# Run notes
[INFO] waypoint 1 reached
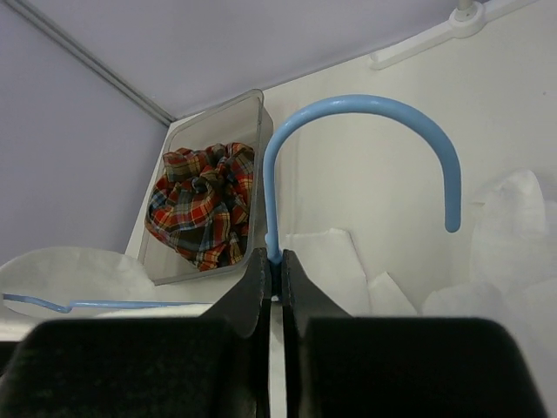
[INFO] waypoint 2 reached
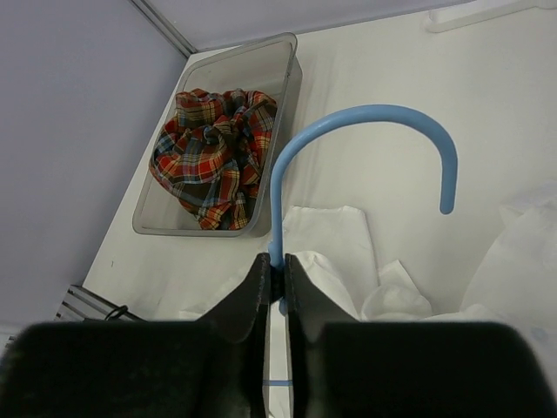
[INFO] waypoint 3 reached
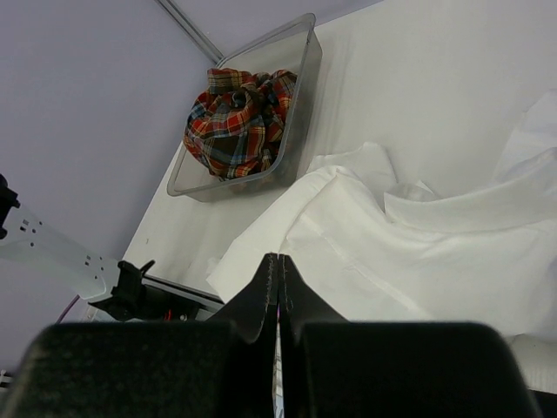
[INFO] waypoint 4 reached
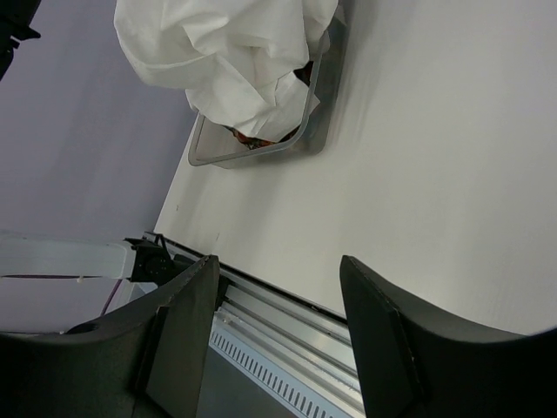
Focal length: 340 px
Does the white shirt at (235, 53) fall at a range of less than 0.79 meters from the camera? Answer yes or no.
yes
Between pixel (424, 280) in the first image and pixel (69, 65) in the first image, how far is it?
0.975 meters
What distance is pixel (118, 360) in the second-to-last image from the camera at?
0.032 meters
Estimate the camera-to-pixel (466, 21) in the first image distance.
0.601 meters
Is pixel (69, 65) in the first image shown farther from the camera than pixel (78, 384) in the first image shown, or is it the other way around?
pixel (69, 65) in the first image shown
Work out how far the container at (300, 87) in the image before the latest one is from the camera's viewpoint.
0.648 meters
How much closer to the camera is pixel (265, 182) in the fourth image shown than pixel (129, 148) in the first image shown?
0.374 meters
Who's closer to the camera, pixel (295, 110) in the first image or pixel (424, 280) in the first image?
pixel (424, 280) in the first image
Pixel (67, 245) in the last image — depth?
0.499 meters
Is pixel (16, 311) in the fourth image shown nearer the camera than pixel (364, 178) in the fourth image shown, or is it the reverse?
pixel (364, 178) in the fourth image shown
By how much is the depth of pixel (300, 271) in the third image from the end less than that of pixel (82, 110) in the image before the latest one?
0.704 meters
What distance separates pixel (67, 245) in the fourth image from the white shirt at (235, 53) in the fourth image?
0.374 meters
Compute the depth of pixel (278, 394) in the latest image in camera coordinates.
0.464 meters
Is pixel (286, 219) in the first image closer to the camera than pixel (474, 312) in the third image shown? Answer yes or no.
no
